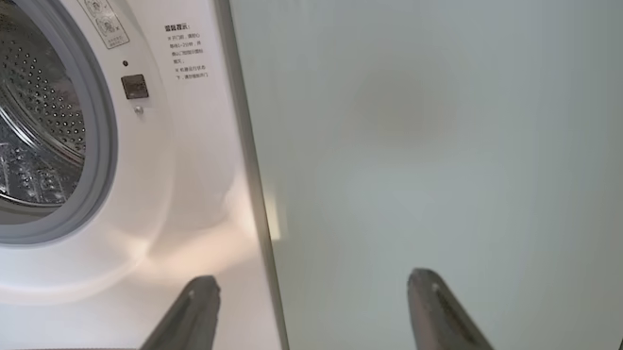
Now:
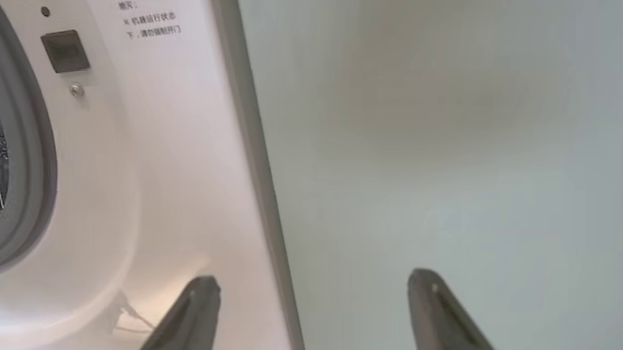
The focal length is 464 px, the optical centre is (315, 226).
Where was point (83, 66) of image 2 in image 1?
[145, 95]
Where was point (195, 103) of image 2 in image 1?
[213, 117]
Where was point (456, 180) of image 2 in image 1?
[368, 164]
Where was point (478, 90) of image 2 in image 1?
[374, 109]
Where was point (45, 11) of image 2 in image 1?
[125, 63]
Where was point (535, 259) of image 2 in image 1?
[423, 216]
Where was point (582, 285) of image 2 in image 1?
[456, 234]
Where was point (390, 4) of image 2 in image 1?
[322, 62]
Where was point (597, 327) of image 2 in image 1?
[471, 267]
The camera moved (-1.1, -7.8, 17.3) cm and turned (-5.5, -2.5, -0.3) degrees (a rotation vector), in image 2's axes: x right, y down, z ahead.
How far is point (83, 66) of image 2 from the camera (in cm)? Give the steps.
Same point in image 1: (145, 95)
Lens distortion: small
Without the rotation = (145, 95) rotated by (5.5, 2.5, 0.3) degrees = (163, 47)
Disparity in x = 163 - 83 = 80 px
Pixels from centre = 163 - 315 = -152 px
Depth = (focal length * move right - pixels from centre * move ahead) / disparity = (464 * (-1.1) - (-152) * 17.3) / 80 = (-510.4 - (-2629.6)) / 80 = 2119.2 / 80 = 26.5 cm
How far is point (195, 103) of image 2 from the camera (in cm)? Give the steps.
Same point in image 1: (213, 117)
Lens distortion: small
Without the rotation = (213, 117) rotated by (5.5, 2.5, 0.3) degrees = (232, 69)
Disparity in x = 232 - 195 = 37 px
Pixels from centre = 232 - 315 = -83 px
Depth = (focal length * move right - pixels from centre * move ahead) / disparity = (464 * (-1.1) - (-83) * 17.3) / 37 = (-510.4 - (-1435.9)) / 37 = 925.5 / 37 = 25.0 cm
